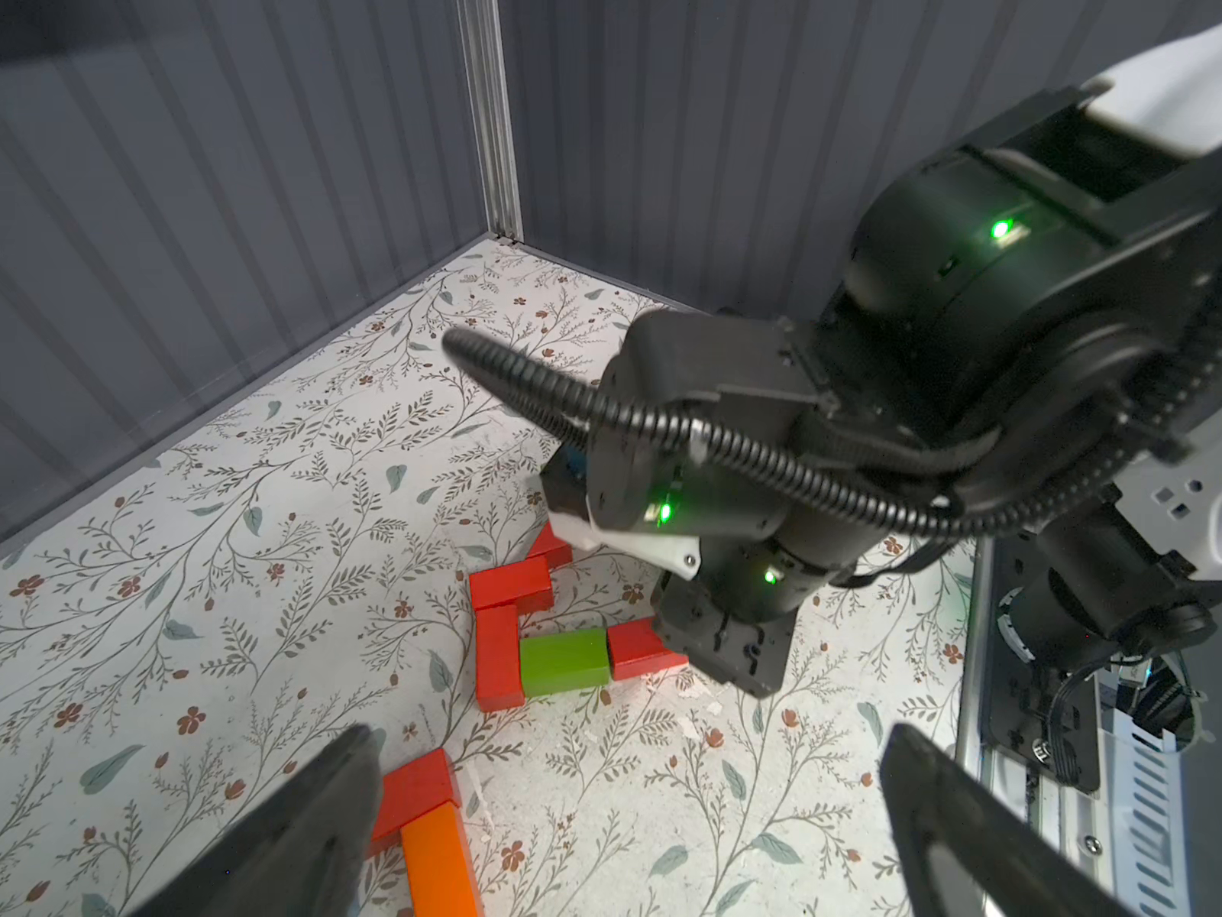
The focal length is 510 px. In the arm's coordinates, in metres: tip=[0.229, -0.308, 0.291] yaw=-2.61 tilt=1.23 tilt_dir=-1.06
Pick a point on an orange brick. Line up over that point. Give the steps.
Orange brick: pixel (441, 866)
Spot straight below the gripper: (608, 906)
Offset right in the picture ≈ -0.092 m
Offset up in the picture ≈ 0.013 m
Picture right, in the arm's axes = (cos(yaw), sin(yaw)) = (cos(-2.61), sin(-2.61)) = (-0.862, -0.507)
Picture up, in the arm's axes = (-sin(yaw), cos(yaw)) = (0.507, -0.862)
Move = offset right × picture right + offset up × picture up = -0.092 × (-0.862, -0.507) + 0.013 × (0.507, -0.862) = (0.086, 0.035) m
New position = tip + move = (0.229, -0.308) + (0.086, 0.035) = (0.315, -0.273) m
Distance to move = √(0.086² + 0.035²) = 0.093 m
Lined up before the move (within 0.02 m)? 0.093 ≥ 0.02, so no
